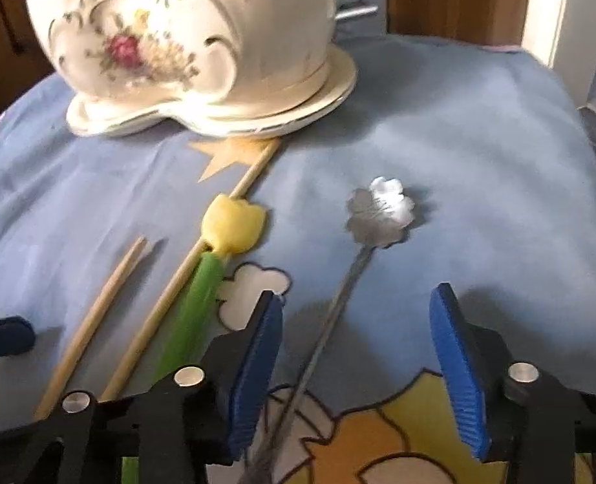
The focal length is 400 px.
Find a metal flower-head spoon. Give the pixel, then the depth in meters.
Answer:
(379, 214), 0.159 meters

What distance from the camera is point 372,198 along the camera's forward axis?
16.3 centimetres

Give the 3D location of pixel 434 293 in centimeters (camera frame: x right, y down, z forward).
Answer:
(4.1, 1.6, 11.5)

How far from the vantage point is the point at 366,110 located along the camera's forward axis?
0.21 metres

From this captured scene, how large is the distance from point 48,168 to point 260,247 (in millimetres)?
164

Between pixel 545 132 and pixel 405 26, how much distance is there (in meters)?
0.65

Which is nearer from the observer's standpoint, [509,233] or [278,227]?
[509,233]

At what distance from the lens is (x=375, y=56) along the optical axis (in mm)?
234

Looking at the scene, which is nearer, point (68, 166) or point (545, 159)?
point (545, 159)

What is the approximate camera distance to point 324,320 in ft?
0.45

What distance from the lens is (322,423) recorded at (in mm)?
114

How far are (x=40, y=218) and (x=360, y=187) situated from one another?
176 millimetres

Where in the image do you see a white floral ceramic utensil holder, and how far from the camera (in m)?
(177, 20), 0.139 m

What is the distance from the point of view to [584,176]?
154 mm

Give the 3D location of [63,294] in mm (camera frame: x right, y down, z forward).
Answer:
(-107, 26, 157)

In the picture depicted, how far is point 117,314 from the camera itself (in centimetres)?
14.8

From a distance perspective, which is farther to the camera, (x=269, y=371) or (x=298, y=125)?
(x=298, y=125)

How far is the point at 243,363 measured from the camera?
9.1 centimetres

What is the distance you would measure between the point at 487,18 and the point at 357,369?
3.067ft
